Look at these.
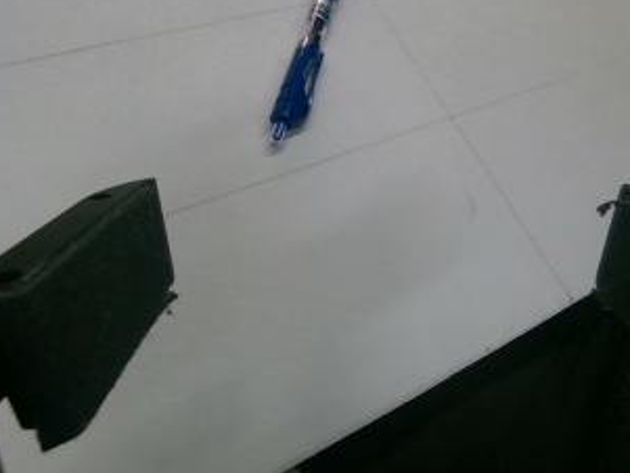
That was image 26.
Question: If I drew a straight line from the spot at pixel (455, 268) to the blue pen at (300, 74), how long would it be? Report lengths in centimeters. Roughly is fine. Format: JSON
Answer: {"estimate_cm": 11}

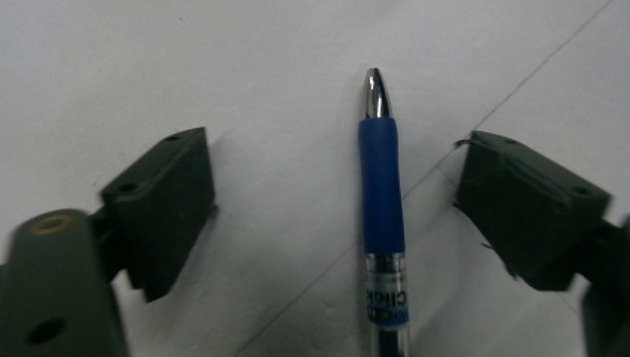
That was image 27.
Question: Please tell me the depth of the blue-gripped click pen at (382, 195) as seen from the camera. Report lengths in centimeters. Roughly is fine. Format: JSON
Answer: {"estimate_cm": 9}

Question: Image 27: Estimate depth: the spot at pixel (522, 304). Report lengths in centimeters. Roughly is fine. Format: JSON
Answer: {"estimate_cm": 10}

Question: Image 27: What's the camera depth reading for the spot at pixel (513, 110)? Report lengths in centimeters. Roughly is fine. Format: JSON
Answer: {"estimate_cm": 10}

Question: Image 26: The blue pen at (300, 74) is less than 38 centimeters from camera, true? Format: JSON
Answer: {"estimate": true}

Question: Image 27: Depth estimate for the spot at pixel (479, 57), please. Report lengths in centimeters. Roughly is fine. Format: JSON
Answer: {"estimate_cm": 11}

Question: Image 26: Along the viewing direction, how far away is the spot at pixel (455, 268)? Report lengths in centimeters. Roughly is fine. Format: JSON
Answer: {"estimate_cm": 20}

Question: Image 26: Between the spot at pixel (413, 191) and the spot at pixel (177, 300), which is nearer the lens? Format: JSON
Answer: {"estimate": "spot at pixel (177, 300)"}

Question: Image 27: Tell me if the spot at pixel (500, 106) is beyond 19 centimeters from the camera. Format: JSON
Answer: {"estimate": false}

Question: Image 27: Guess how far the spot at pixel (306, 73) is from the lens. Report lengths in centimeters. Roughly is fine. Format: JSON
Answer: {"estimate_cm": 10}

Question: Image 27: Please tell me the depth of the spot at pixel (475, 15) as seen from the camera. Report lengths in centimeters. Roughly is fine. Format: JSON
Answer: {"estimate_cm": 11}

